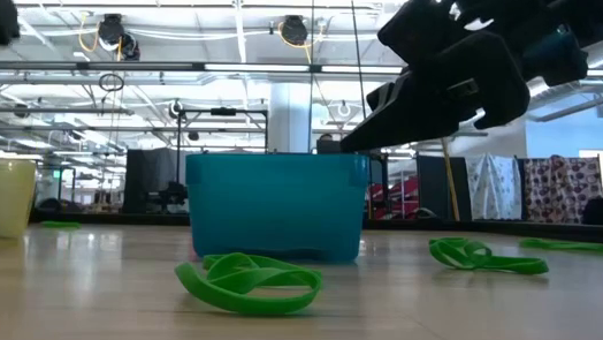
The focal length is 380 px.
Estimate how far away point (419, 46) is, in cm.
31.8
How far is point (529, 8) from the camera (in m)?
0.321
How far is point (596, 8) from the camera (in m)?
0.313
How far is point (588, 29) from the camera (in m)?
0.318
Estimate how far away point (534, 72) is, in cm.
31.2
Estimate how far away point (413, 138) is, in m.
0.307
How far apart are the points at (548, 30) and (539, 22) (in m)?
0.010
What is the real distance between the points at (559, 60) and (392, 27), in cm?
14.1
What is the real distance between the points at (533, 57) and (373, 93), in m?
0.133
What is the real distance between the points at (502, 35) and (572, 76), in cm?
7.7
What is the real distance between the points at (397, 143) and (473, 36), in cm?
9.9
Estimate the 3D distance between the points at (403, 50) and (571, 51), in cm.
13.2
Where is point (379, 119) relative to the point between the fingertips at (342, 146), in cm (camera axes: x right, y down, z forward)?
2.7, -2.2, -1.3
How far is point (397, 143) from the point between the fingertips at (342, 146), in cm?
4.5
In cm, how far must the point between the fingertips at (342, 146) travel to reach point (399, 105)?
5.7
